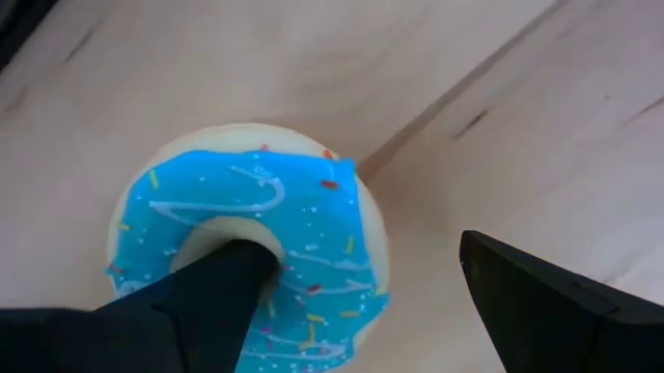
Between point [521, 33] and point [479, 338], the greater distance from the camera belongs to point [479, 338].
From the lens, point [40, 229] is about 11.8 cm away.
As the crow flies, point [176, 30] to point [5, 201] is 8.6 cm.
In this photo, of point [5, 201] and point [263, 196], the one closer to the camera is point [263, 196].
Point [257, 219] and point [479, 338] are 10.0 cm apart.
From point [263, 196] to point [521, 33] it is 8.7 cm.
In camera coordinates, point [257, 219] has a depth of 8.3 cm.
The scene depth at point [176, 30] is 9.8 cm.
